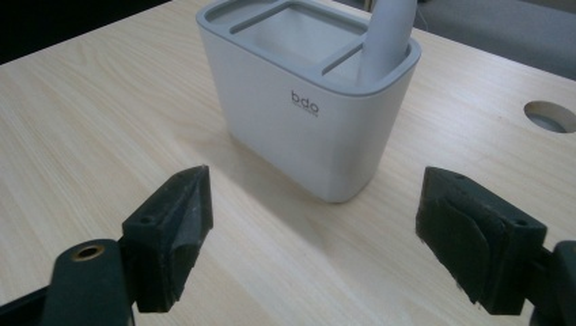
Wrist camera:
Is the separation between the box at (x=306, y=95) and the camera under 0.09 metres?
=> no
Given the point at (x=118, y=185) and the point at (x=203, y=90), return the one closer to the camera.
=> point at (x=118, y=185)
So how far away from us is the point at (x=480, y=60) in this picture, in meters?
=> 0.37
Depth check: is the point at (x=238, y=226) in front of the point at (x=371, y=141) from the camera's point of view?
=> no
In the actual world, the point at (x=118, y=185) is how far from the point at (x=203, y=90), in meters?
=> 0.14
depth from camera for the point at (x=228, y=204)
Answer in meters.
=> 0.24
